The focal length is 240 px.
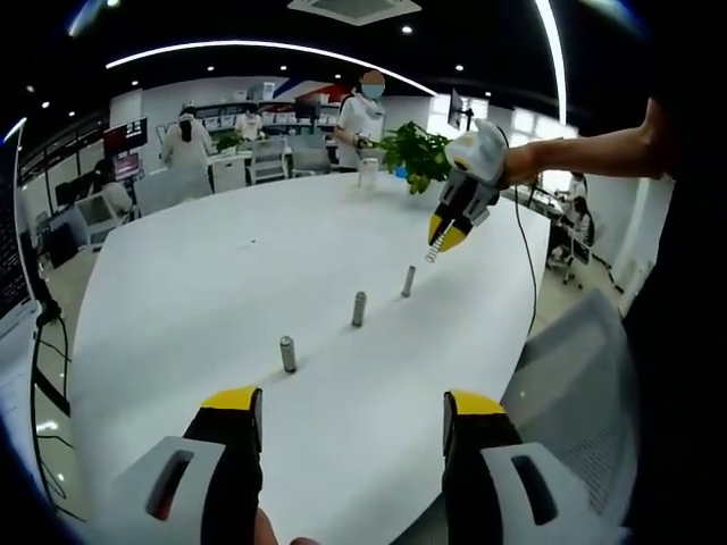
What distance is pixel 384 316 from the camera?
0.373 metres

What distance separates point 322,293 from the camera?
40.4cm

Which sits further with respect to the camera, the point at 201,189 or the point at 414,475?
the point at 201,189

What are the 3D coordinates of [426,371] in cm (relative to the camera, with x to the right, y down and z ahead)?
(9.1, 11.7, 29.1)

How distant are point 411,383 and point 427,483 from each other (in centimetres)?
12.9

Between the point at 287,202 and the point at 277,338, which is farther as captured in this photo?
the point at 287,202

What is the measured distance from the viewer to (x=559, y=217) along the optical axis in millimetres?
2132

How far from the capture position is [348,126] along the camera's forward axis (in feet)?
4.818

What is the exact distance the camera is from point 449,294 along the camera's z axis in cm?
43.7

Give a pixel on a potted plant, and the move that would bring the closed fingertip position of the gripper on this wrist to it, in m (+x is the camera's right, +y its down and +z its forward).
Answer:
(415, 147), offset (0.198, -0.533, 0.608)

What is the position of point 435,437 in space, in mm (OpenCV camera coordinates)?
(86, 170, 215)

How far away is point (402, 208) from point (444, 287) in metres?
0.492

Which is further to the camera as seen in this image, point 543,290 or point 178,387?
point 543,290

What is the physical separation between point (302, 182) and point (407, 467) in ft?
3.889

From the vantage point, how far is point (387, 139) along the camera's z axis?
0.779 m

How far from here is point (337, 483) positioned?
170mm

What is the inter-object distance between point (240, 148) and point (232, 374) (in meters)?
3.723

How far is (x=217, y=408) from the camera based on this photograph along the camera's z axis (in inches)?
3.09
